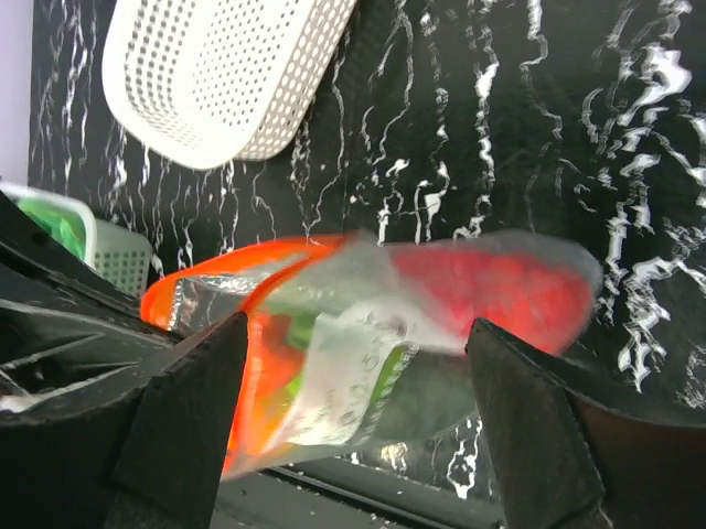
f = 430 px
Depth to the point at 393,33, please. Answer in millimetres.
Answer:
397 mm
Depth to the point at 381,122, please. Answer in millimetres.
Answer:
403 mm
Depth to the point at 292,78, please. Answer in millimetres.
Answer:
377 mm
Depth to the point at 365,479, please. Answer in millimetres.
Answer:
414 mm
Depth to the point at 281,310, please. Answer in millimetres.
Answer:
168 mm
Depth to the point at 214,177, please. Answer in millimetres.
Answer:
500 mm
